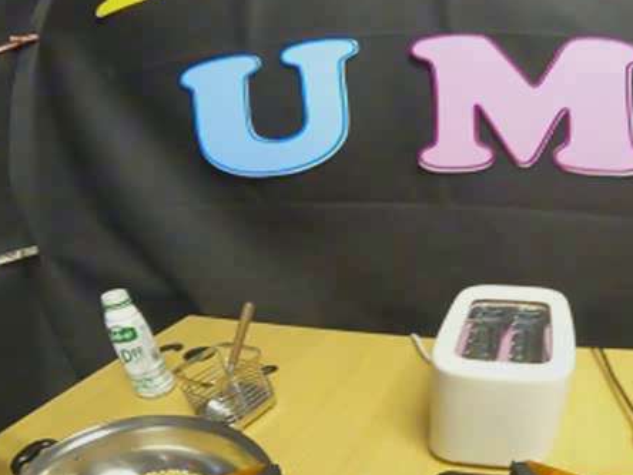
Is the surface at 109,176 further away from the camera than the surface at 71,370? No
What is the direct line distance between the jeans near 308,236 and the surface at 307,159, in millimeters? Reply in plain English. I'd need a view that shows the jeans, and this one doesn't.
